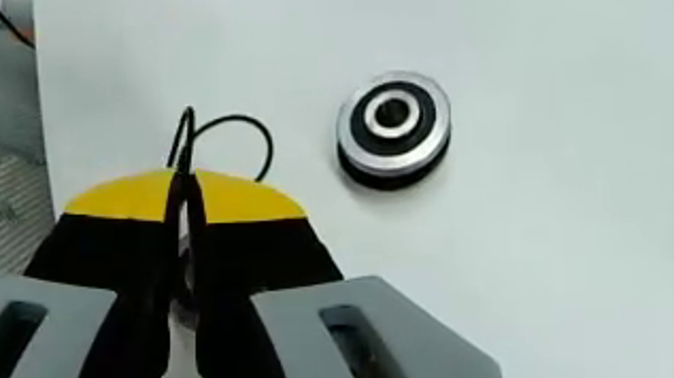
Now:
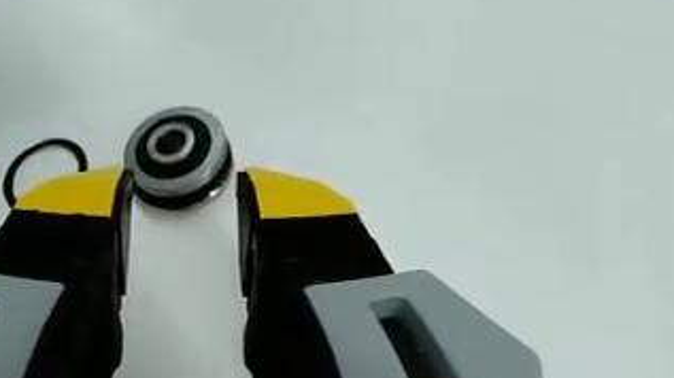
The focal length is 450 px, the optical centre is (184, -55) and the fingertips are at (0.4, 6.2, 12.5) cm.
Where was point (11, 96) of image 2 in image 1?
[124, 78]
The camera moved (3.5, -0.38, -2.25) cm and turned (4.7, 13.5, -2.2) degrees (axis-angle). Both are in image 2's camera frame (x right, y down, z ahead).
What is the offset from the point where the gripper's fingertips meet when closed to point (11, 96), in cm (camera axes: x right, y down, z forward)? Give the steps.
In image 1: (124, 78)
Lens distortion: too large to triangulate
Estimated depth ≈ 24.1 cm
Right of the camera ≈ -10.2 cm
Down from the camera ≈ 8.9 cm
Offset = (right, down, depth) - fingertips = (-10.2, 8.9, 24.1) - (0.4, 6.2, 12.5) = (-10.6, 2.7, 11.6) cm
Between the fingers? no
